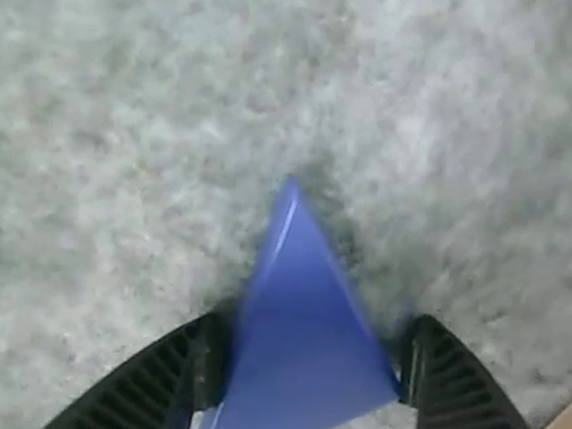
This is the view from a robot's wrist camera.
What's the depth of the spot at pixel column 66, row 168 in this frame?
0.126 meters

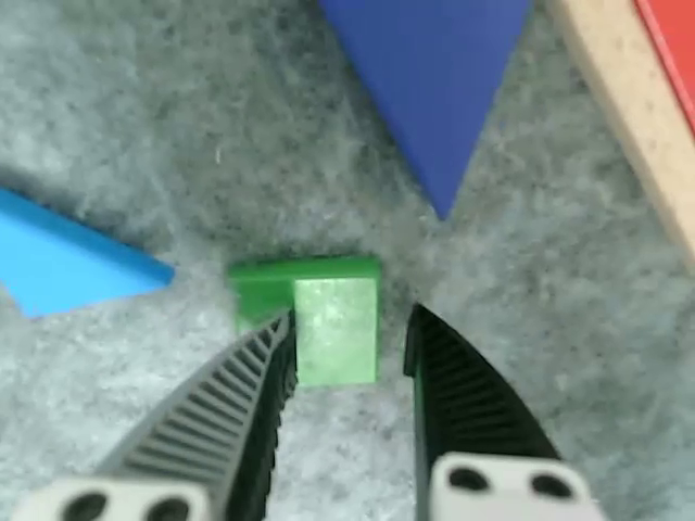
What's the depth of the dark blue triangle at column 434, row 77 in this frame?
0.085 meters

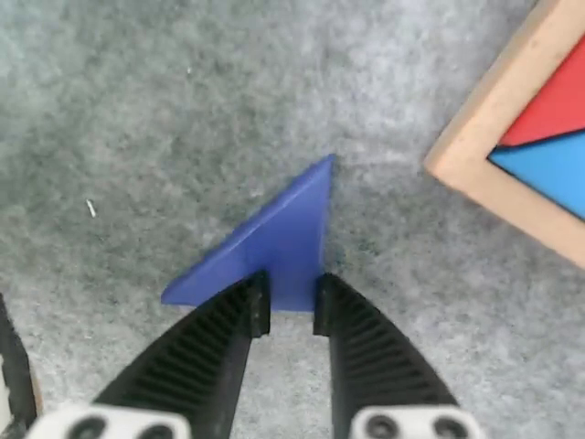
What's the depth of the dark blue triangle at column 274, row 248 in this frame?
0.133 meters

